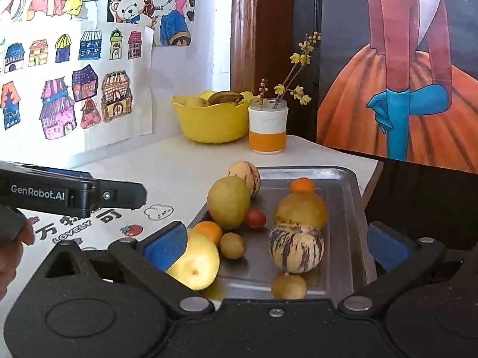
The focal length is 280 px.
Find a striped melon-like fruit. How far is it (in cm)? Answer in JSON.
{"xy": [295, 245], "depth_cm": 22.9}
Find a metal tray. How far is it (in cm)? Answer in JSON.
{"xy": [347, 267], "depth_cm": 25.0}
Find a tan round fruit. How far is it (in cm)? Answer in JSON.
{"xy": [233, 247], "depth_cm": 26.4}
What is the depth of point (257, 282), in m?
0.24
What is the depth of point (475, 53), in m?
0.61
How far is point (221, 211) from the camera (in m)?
0.31
